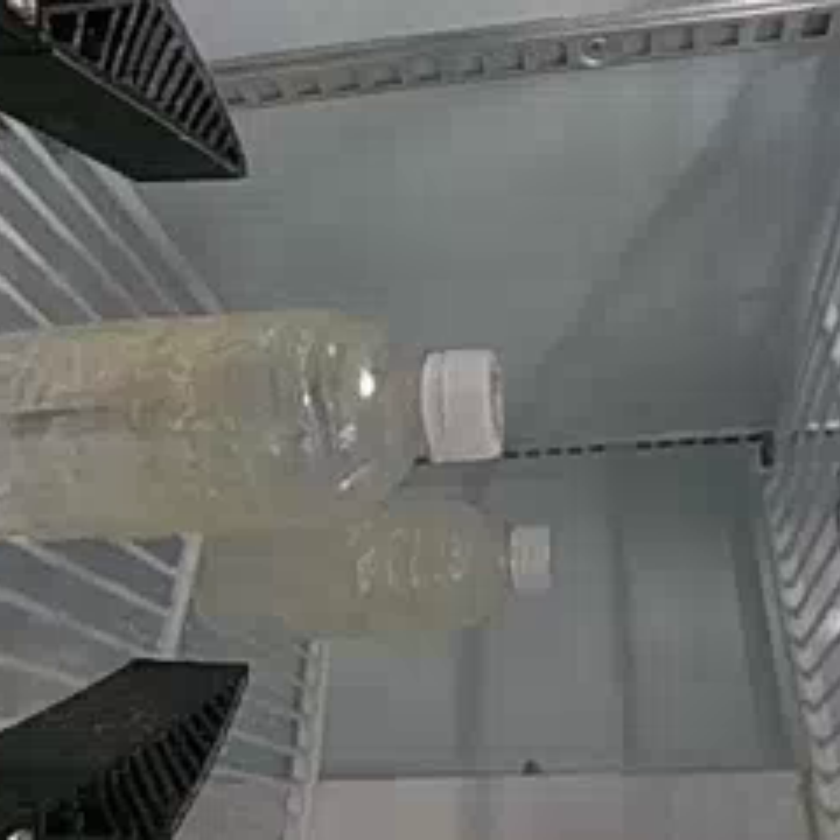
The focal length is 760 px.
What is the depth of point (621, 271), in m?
0.348
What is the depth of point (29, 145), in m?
0.258
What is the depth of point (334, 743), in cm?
45.2
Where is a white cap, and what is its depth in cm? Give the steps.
Position in the image: (463, 372)
Edge pixels: (462, 351), (462, 460)
Apparent span = 460 - 351 = 109 px
Physical span ≈ 2.9 cm
Distance = focal length * physical span / apparent span = 760 * 2.9 / 109 = 20.2 cm
